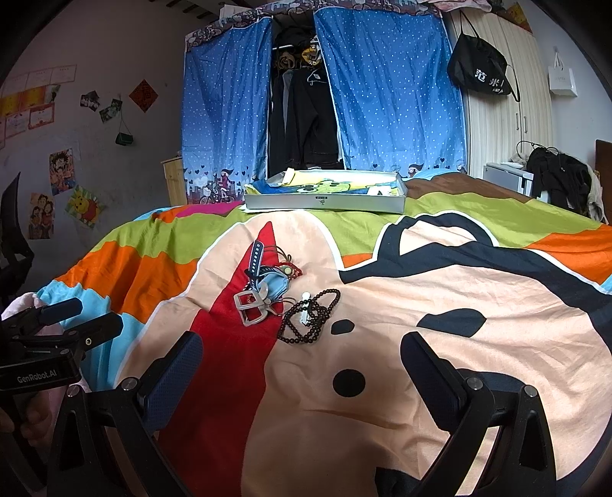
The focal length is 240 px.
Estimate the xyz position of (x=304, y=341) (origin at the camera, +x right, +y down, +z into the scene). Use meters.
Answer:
(0.003, 0.086, 0.256)

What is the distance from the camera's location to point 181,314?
29.3 cm

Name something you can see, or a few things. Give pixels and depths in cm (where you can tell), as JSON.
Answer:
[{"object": "shallow grey box", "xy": [325, 201], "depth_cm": 44.9}, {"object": "dark bead necklace", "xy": [310, 319]}]

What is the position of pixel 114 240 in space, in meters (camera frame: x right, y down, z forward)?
(-0.542, -0.073, 0.517)

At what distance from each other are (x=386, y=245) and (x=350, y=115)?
2.972 ft

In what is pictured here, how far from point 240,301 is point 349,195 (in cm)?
27.6

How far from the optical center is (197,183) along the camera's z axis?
4.367 ft

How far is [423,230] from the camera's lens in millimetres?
382

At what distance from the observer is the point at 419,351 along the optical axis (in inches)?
3.40

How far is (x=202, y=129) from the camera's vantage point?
117.8cm

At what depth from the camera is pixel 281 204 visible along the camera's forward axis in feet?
1.594

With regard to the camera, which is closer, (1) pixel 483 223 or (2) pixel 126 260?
(1) pixel 483 223

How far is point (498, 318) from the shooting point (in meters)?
0.220

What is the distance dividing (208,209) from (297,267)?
43.5 centimetres

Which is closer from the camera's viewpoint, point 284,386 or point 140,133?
point 284,386

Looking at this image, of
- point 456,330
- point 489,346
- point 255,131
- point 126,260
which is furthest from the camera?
point 255,131

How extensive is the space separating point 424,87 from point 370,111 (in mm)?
320

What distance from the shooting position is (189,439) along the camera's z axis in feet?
0.475
